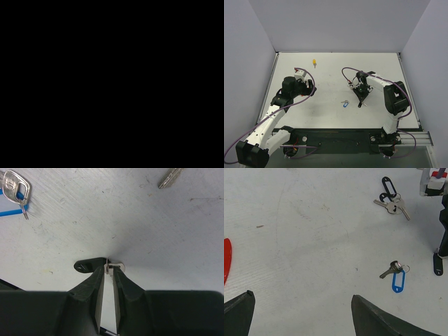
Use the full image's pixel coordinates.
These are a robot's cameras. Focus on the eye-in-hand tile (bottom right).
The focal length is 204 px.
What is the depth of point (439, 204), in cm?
44.5
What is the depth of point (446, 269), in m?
0.42
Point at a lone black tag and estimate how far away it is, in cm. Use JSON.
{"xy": [438, 265], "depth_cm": 41.3}
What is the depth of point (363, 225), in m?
0.39
